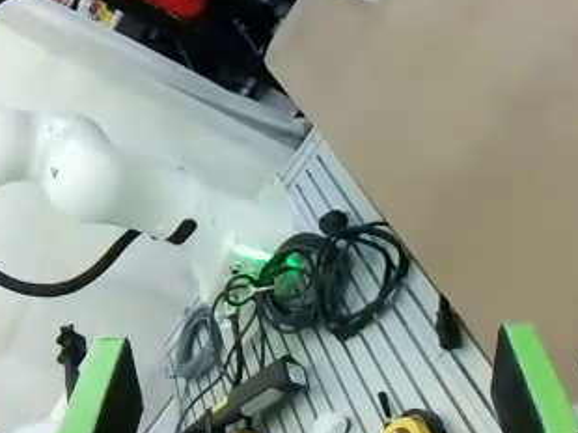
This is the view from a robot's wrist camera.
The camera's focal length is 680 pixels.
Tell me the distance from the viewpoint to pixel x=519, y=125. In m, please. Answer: Somewhere near 0.55 meters.
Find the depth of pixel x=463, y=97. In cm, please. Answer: 63 centimeters, roughly.
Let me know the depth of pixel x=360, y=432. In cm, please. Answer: Estimated at 77 centimeters.
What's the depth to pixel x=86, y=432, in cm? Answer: I'd say 11 centimeters.
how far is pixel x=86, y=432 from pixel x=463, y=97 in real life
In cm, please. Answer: Somewhere around 58 centimeters.
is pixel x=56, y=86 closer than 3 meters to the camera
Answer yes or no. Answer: Yes.
